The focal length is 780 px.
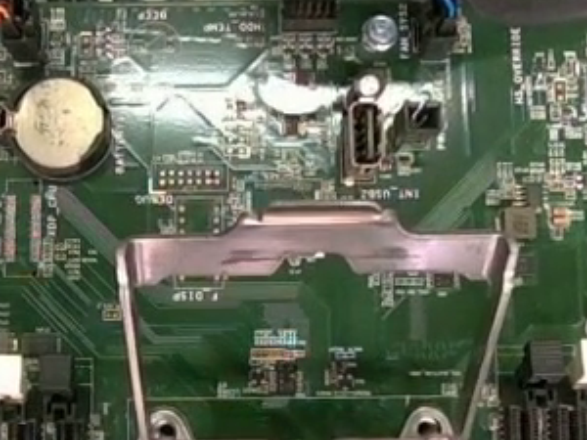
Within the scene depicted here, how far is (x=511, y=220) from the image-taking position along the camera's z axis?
0.565ft

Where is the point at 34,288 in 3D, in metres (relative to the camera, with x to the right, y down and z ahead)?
(-0.056, 0.015, 0.164)

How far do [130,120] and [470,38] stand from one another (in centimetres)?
7.9

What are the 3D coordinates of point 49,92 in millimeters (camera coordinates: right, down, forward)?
(-52, -27, 166)

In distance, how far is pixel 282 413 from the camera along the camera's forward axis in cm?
16.3

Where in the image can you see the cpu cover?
(316, 249)

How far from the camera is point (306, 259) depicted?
17.4 centimetres

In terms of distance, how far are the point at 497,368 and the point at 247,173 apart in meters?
0.069

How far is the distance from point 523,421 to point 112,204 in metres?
0.099

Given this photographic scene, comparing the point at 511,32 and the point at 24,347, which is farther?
the point at 511,32

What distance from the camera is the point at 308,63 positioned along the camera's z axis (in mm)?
177

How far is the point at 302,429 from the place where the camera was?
16.3 centimetres

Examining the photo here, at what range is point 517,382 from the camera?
15.8 cm

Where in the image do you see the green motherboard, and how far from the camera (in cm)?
[100, 308], 16.4 cm

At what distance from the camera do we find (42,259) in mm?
165

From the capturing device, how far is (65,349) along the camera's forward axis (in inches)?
6.39

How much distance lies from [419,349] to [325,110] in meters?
0.056
